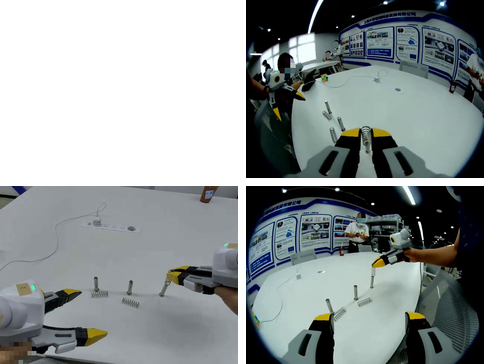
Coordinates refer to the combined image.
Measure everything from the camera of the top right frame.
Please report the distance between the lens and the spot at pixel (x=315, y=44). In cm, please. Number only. 302.0
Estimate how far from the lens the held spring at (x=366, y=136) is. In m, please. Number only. 0.116
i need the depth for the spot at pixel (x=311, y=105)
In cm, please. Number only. 32.0
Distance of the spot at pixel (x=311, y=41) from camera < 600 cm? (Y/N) Y
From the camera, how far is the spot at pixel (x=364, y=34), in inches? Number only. 94.9
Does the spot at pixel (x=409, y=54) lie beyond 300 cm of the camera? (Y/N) N
